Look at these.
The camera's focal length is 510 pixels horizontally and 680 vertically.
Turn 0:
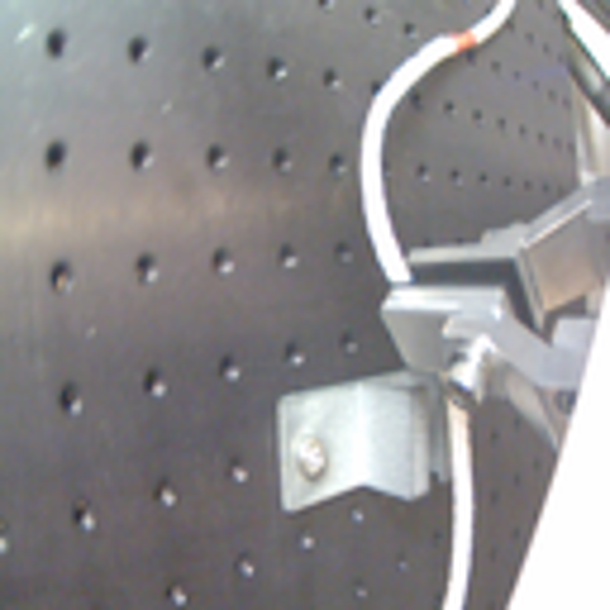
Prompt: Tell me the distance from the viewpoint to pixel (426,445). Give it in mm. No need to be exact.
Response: approx. 171 mm

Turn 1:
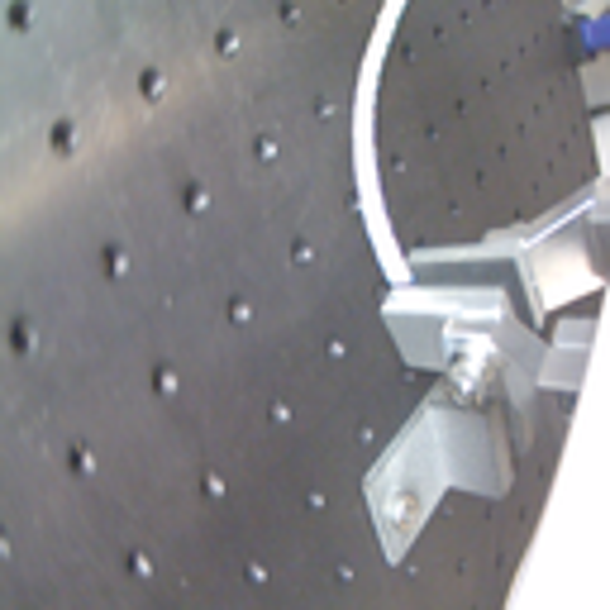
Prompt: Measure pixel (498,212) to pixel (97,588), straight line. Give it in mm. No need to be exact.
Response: approx. 194 mm

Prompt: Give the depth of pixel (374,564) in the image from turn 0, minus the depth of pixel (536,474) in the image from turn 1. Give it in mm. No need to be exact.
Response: -46 mm

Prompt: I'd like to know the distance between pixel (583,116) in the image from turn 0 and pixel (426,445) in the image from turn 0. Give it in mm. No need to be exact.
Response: approx. 657 mm

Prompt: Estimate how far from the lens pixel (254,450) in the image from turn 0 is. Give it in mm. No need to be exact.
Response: approx. 163 mm

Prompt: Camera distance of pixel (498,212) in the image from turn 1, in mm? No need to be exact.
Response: approx. 217 mm

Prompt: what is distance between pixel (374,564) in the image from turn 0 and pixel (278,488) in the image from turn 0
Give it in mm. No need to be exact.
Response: approx. 56 mm

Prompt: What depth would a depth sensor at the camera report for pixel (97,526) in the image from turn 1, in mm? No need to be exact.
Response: approx. 110 mm

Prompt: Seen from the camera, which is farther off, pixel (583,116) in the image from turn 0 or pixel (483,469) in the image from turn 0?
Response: pixel (583,116) in the image from turn 0

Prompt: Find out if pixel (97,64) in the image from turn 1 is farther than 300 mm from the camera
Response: no

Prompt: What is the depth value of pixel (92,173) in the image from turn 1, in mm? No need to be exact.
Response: approx. 111 mm

